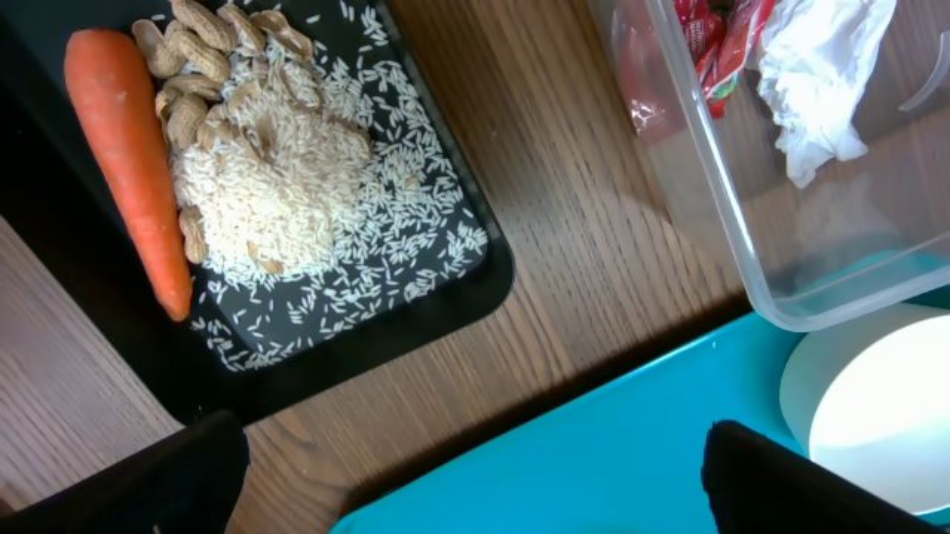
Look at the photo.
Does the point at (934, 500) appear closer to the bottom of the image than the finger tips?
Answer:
Yes.
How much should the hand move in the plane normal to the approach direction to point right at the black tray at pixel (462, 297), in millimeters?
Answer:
7 millimeters left and 54 millimeters down.
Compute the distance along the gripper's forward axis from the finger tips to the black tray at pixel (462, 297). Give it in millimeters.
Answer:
152 millimeters.
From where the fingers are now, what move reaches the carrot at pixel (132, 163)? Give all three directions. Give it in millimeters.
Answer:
152 millimeters left, 20 millimeters up and 139 millimeters forward.
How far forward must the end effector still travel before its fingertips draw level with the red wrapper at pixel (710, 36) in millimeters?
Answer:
156 millimeters.
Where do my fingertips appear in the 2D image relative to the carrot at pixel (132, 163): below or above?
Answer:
Below.
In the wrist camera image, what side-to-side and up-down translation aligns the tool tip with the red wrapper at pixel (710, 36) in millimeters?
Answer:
100 millimeters right and 71 millimeters up.
